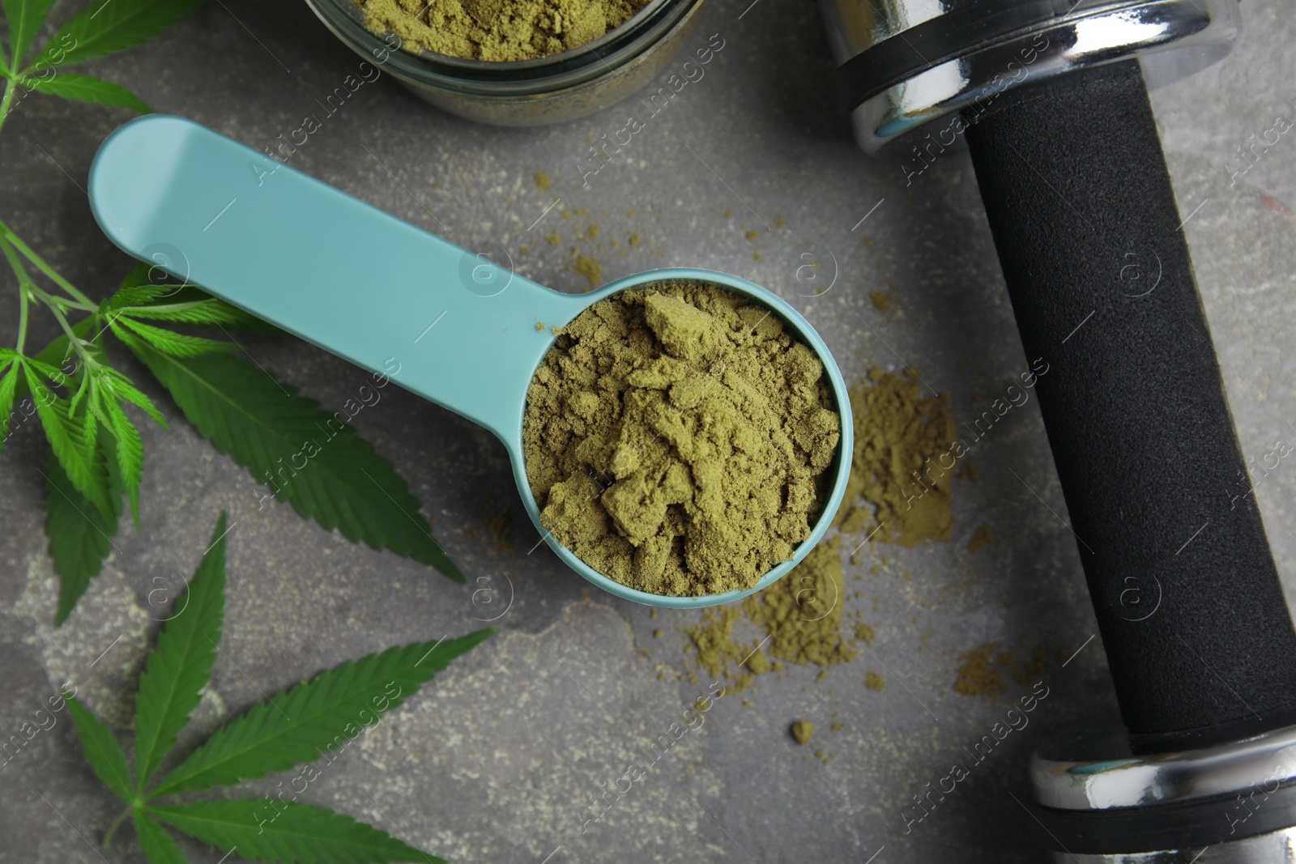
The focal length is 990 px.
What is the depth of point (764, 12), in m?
0.186
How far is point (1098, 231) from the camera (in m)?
0.152
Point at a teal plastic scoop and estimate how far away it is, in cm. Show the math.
Position in the image: (375, 287)
Edges: (95, 157), (836, 504)
Span in the image = sqrt((836 - 95)**2 + (504 - 157)**2) = 818 px
Physical span ~ 13.2 cm
Depth = focal length * physical span / span in the image = 990 * 13.2 / 818 = 16.0 cm
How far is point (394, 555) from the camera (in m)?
0.187
